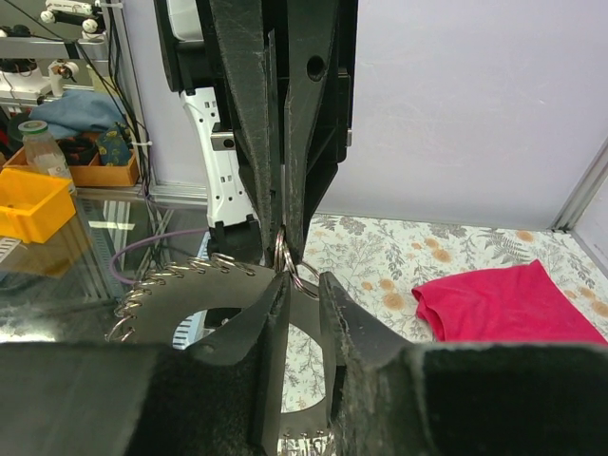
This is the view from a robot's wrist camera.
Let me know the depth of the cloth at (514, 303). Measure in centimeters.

66.1

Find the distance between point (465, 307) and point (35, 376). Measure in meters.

0.675

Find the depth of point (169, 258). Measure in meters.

0.704

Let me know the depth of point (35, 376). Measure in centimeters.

3.3

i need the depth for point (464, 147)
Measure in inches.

32.0

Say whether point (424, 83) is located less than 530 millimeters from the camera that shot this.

no

